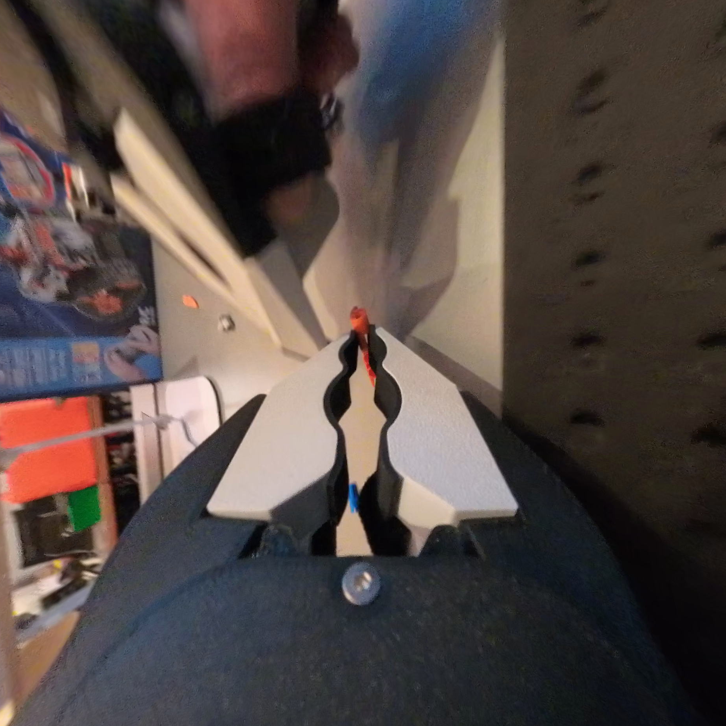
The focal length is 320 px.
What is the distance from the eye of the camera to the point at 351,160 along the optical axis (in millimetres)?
164

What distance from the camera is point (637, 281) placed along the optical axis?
7.6cm

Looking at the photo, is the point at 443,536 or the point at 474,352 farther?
the point at 474,352

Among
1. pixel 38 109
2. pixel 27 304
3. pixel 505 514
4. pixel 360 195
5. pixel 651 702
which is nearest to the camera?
pixel 651 702

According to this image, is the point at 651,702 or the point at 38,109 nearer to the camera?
the point at 651,702

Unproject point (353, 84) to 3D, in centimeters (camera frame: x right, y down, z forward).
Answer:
(-0.5, -13.9, 15.8)

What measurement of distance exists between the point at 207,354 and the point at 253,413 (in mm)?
268

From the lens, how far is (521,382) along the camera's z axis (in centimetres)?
9.9

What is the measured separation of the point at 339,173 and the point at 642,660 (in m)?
0.20

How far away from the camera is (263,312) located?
11.3 cm

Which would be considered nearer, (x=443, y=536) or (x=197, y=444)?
(x=443, y=536)

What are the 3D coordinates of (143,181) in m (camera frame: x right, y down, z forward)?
(-0.062, -0.052, 0.090)

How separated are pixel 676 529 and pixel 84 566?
2444 millimetres

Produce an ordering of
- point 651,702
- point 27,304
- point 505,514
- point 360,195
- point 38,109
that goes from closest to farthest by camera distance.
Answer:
point 651,702, point 505,514, point 38,109, point 360,195, point 27,304

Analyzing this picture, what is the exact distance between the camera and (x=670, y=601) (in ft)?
0.25

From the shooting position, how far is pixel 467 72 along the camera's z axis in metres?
0.12

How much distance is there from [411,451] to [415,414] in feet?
0.04

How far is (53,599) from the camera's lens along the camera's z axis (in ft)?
5.62

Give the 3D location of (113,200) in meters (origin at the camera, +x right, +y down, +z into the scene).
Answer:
(-0.096, -0.063, 0.123)

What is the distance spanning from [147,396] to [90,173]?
1.564 feet

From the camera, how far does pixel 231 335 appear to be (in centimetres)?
27.9

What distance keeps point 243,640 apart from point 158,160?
98 millimetres

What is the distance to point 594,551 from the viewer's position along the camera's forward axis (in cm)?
5.7
